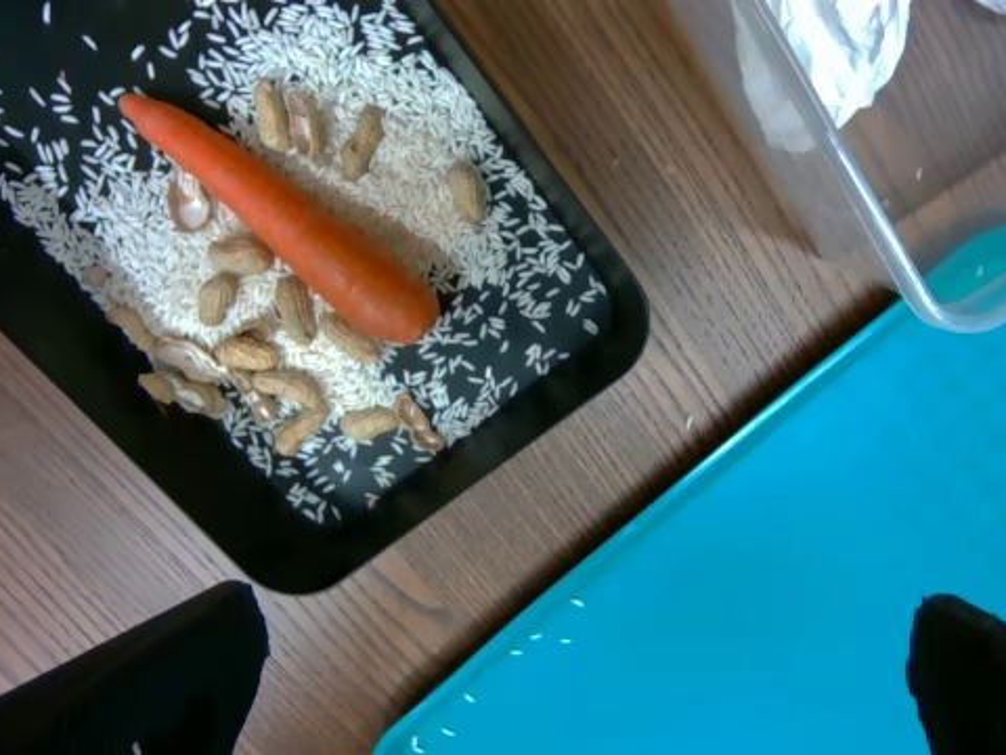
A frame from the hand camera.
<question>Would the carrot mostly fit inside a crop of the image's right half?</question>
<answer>no</answer>
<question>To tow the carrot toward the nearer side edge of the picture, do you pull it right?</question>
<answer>no</answer>
